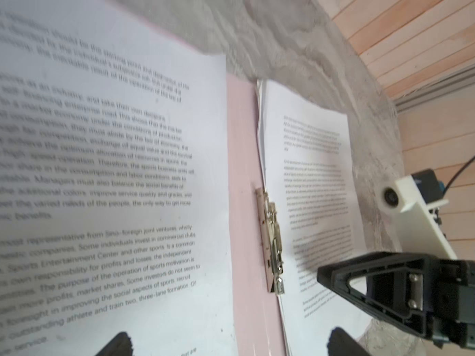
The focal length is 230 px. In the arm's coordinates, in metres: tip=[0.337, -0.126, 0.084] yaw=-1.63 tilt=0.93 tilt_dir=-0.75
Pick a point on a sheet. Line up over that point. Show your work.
Sheet: pixel (69, 236)
Going straight down, the gripper lands at: (154, 314)
Error right in the image: about -0.051 m
Error up in the image: about 0.043 m
Image right, in the arm's axes = (cos(yaw), sin(yaw)) = (cos(-1.63), sin(-1.63)) = (-0.059, -0.998)
Image up, in the arm's axes = (-sin(yaw), cos(yaw)) = (0.998, -0.059)
Move = error right * image right + error up * image up = -0.051 * (-0.059, -0.998) + 0.043 * (0.998, -0.059) = (0.046, 0.048) m
New position = tip + move = (0.337, -0.126) + (0.046, 0.048) = (0.383, -0.078) m
Distance to move = sqrt(0.046^2 + 0.048^2) = 0.066 m
Lined up before moving (within 0.02 m)? 0.066 >= 0.02, so no
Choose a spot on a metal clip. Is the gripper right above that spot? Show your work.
Metal clip: pixel (271, 241)
Going straight down, the gripper lands at: (154, 314)
Error right in the image: about 0.111 m
Error up in the image: about 0.048 m
Image right, in the arm's axes = (cos(yaw), sin(yaw)) = (cos(-1.63), sin(-1.63)) = (-0.059, -0.998)
Image up, in the arm's axes = (-sin(yaw), cos(yaw)) = (0.998, -0.059)
Move = error right * image right + error up * image up = 0.111 * (-0.059, -0.998) + 0.048 * (0.998, -0.059) = (0.041, -0.114) m
New position = tip + move = (0.337, -0.126) + (0.041, -0.114) = (0.378, -0.240) m
Distance to move = sqrt(0.041^2 + (-0.114)^2) = 0.121 m
Lined up (within 0.02 m)? 0.121 >= 0.02, so no
